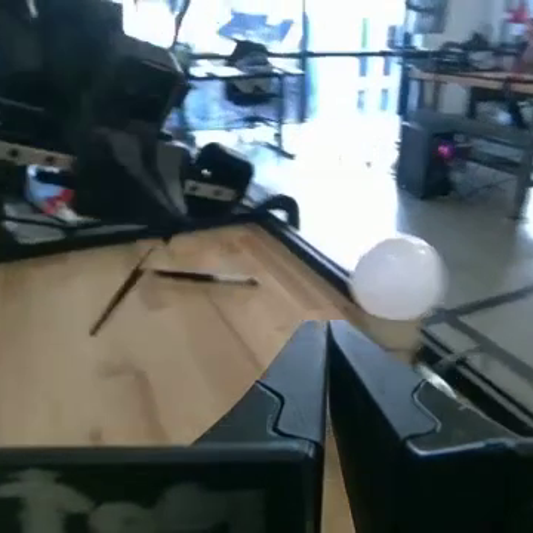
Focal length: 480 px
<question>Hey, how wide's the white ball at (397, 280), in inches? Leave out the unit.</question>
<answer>2.3</answer>
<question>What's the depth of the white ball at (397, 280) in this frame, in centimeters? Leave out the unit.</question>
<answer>29.6</answer>
